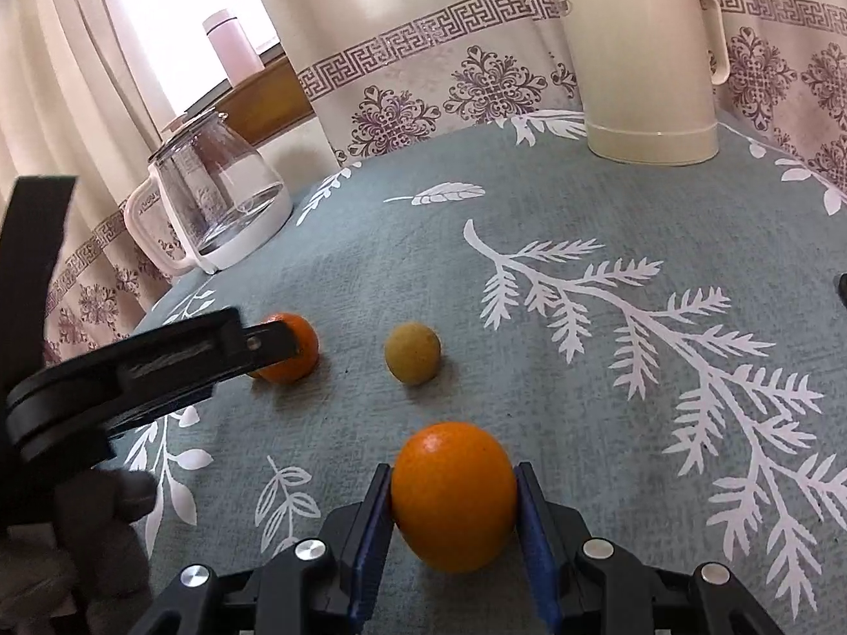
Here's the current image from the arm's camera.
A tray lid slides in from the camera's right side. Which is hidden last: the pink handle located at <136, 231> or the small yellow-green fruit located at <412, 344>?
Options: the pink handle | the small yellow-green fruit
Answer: the pink handle
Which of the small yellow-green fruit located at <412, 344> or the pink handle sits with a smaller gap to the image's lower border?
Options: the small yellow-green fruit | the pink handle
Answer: the small yellow-green fruit
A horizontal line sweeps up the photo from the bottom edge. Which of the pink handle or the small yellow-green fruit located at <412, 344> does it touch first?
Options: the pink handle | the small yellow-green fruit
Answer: the small yellow-green fruit
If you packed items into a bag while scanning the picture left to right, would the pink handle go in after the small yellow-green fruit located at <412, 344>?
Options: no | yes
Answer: no
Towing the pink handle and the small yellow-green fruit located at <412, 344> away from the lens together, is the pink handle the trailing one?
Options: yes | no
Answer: no
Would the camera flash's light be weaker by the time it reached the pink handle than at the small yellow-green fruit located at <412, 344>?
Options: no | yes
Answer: yes
